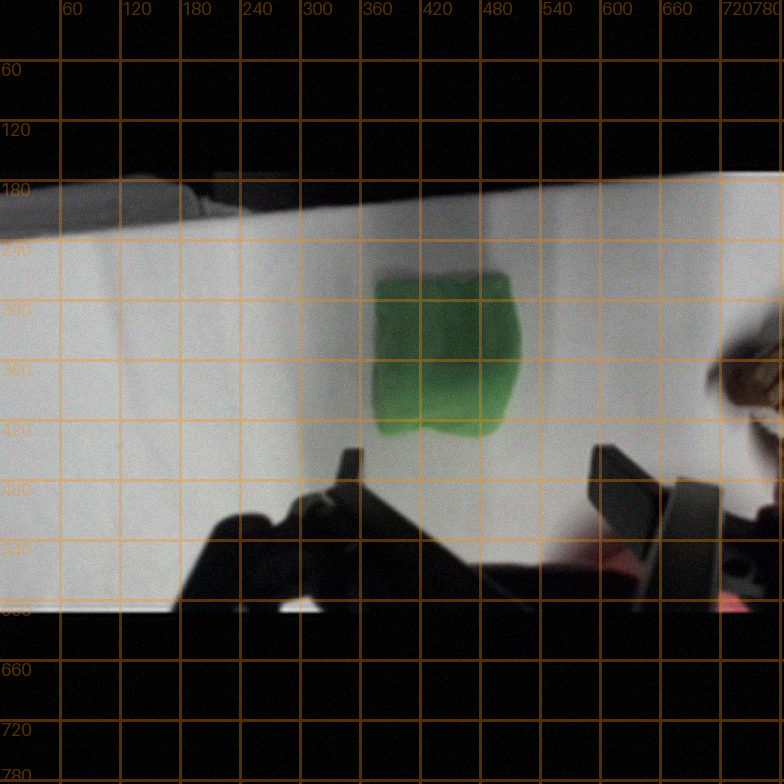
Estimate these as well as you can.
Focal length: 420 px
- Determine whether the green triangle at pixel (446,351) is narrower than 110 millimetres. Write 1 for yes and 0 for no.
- 1
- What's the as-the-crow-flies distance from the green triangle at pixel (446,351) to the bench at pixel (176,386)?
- Roughly 174 millimetres in a straight line.
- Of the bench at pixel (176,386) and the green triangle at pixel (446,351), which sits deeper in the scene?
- The bench is further.
